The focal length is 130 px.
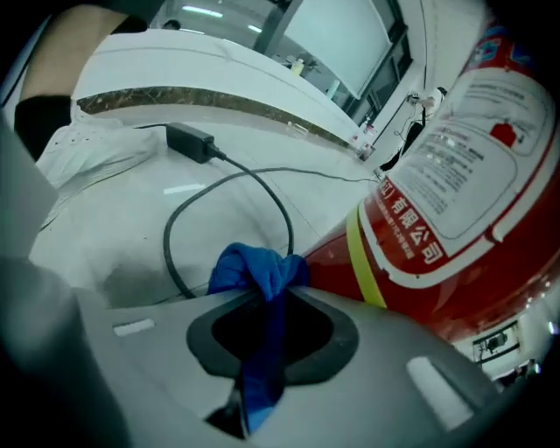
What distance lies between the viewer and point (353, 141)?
5.463ft

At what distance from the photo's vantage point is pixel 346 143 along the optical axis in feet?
5.38

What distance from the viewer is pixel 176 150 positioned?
24.2 cm

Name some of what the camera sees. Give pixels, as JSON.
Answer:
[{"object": "black cable", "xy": [165, 239]}]

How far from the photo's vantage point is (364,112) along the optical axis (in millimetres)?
1819

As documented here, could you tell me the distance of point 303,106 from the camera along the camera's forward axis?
36.03 inches

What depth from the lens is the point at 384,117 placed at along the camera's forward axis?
1739 mm

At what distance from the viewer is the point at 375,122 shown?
6.233ft

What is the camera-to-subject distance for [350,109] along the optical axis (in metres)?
1.52
